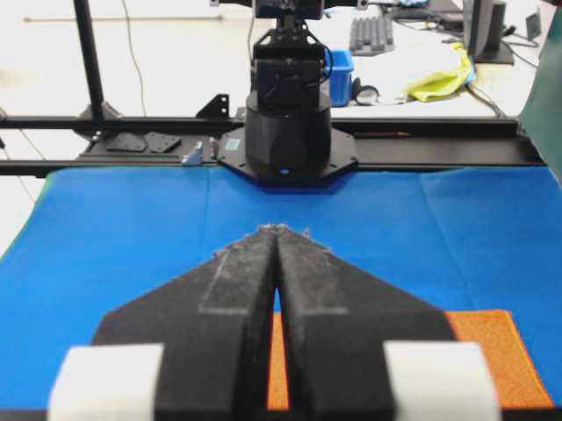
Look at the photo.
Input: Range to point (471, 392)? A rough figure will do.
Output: ~76 mm
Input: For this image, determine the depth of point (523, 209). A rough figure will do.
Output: ~725 mm
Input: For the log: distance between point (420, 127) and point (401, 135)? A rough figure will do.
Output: ~31 mm
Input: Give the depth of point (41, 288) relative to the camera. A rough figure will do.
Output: ~583 mm
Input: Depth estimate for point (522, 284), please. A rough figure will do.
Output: ~602 mm
